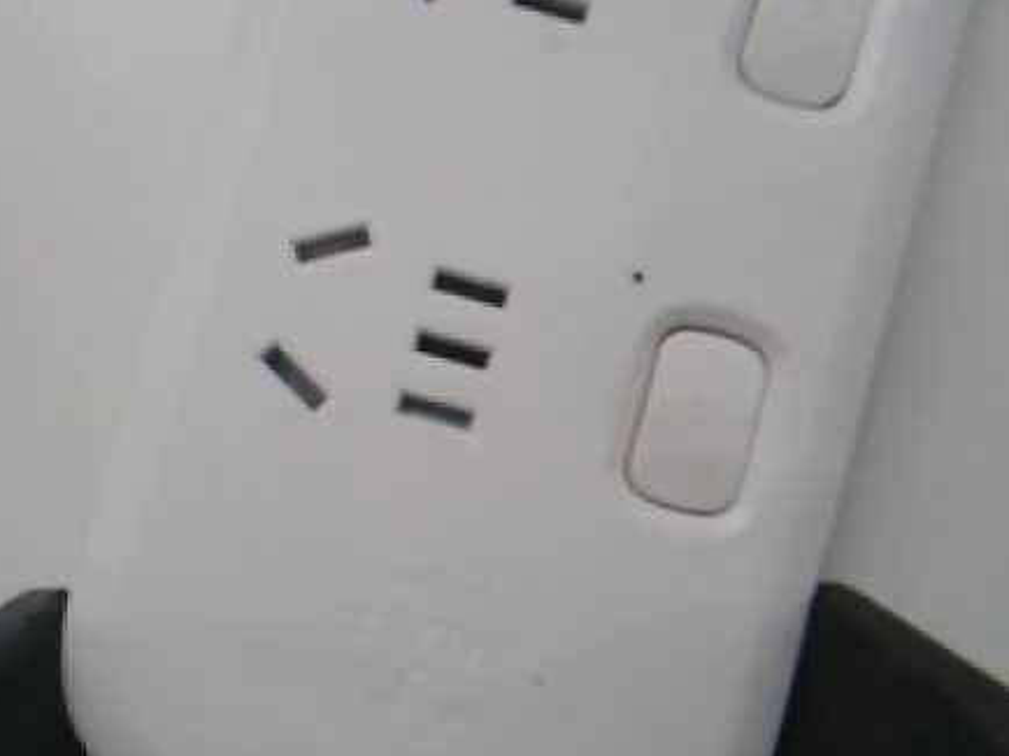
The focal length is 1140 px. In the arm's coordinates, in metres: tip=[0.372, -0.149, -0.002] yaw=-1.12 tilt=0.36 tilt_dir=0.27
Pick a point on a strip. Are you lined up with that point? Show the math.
Strip: at (473, 605)
Spot straight below the gripper: (439, 716)
Error right in the image ≈ 0.002 m
Error up in the image ≈ 0.013 m
Image right, in the arm's axes = (cos(yaw), sin(yaw)) = (cos(-1.12), sin(-1.12)) = (0.436, -0.900)
Image up, in the arm's axes = (-sin(yaw), cos(yaw)) = (0.900, 0.436)
Move = error right × image right + error up × image up = 0.002 × (0.436, -0.900) + 0.013 × (0.900, 0.436) = (0.013, 0.004) m
New position = tip + move = (0.372, -0.149) + (0.013, 0.004) = (0.385, -0.145) m
Length of the move = √(0.013² + 0.004²) = 0.014 m
Lined up (within 0.02 m)? 0.014 < 0.02, so yes
